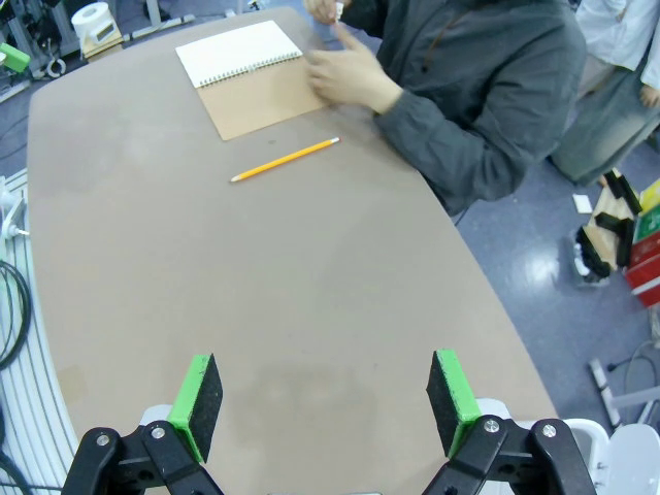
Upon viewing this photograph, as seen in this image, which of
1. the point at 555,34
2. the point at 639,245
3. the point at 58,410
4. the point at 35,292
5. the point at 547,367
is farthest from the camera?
the point at 639,245

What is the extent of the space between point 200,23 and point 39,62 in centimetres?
103.0

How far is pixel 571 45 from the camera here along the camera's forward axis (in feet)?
1.295

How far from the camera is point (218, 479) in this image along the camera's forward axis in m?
0.368

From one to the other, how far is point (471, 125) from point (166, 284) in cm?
51.8

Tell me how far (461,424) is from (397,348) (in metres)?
0.367

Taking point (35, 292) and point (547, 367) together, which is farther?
point (547, 367)

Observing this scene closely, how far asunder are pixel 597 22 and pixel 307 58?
3.689 ft

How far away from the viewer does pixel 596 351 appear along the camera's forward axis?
57.87 inches

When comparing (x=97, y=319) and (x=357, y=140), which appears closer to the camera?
(x=97, y=319)

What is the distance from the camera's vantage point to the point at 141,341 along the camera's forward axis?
0.412 meters

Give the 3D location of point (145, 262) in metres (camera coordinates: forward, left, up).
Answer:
(0.450, 0.240, -0.005)

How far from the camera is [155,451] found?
8.0 cm

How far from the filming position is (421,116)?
50.3 cm

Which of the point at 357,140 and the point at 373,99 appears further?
the point at 357,140

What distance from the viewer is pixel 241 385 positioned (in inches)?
16.24

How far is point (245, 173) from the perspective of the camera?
1.677 feet

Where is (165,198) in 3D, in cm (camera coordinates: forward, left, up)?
(48.7, 23.0, 8.4)

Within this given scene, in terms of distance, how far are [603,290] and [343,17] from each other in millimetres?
1821

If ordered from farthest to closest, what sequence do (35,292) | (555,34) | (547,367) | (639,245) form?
(639,245) → (547,367) → (35,292) → (555,34)

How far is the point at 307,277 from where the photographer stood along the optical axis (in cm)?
47.3

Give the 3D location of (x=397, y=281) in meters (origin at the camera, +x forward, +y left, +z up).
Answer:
(0.488, -0.089, -0.030)

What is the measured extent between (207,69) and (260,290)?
1.371 ft
